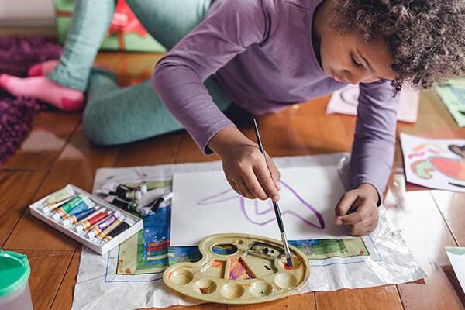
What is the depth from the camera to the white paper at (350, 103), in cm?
111.1
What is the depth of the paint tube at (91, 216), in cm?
72.2
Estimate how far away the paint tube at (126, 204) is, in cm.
76.0
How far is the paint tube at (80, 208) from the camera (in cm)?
74.0
